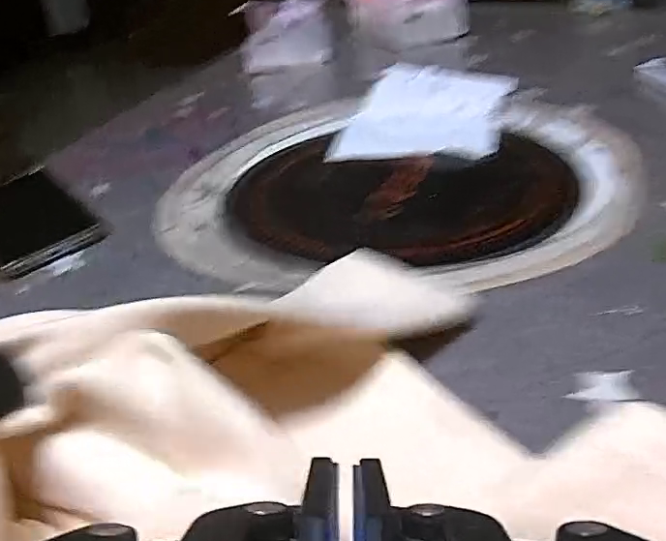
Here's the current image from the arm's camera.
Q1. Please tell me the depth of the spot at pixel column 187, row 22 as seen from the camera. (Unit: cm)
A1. 375.7 cm

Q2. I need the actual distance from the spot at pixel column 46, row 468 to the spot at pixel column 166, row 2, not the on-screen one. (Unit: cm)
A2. 390.3 cm

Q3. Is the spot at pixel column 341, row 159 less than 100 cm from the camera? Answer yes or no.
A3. yes

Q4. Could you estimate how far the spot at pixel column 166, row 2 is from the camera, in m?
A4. 3.691 m

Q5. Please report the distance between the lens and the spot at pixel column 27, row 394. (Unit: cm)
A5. 20.3 cm

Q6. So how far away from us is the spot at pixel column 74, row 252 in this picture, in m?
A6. 0.432 m

